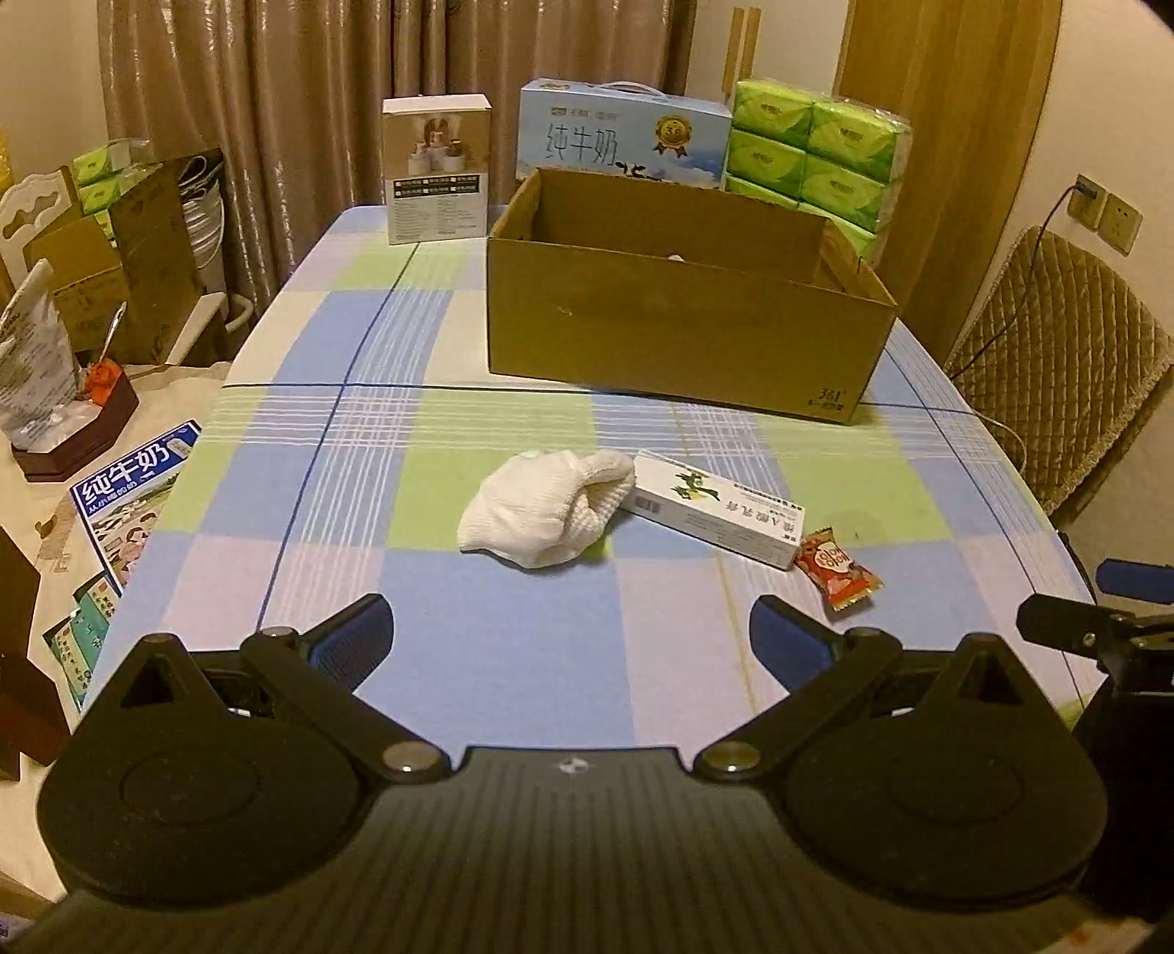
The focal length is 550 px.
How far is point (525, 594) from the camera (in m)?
0.319
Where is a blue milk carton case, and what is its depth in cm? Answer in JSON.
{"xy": [624, 136], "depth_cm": 60.2}
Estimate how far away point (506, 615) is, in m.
0.308
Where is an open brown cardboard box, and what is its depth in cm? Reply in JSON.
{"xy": [683, 331], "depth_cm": 41.6}
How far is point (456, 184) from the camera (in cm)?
60.7
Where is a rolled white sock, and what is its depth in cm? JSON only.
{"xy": [547, 508], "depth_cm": 30.7}
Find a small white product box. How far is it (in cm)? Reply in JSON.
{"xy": [437, 177], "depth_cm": 59.2}
